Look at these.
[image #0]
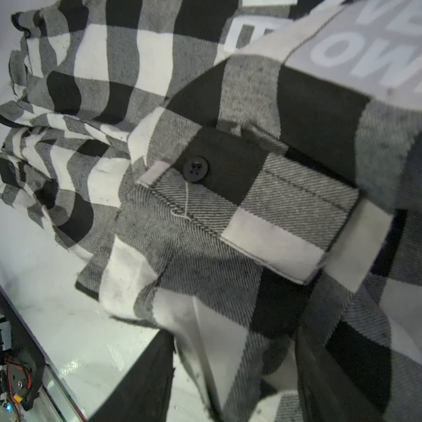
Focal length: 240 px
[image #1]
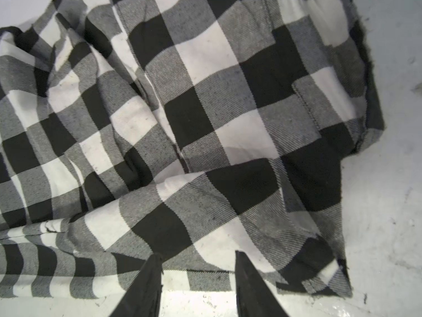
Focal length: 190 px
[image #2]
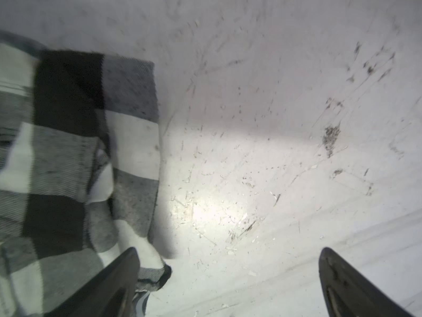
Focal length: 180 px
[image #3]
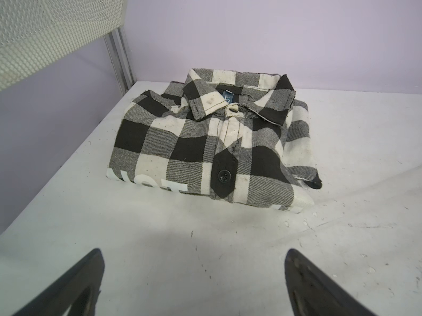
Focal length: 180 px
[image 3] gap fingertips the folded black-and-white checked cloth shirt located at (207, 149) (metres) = 0.123
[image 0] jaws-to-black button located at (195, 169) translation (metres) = left by 0.015 / up by 0.054 / forward by 0.039
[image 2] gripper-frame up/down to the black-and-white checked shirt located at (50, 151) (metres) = up by 0.046
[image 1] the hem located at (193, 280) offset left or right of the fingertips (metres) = left by 0.001
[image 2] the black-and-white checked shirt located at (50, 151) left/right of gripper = left
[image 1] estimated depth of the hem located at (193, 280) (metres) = 0.159
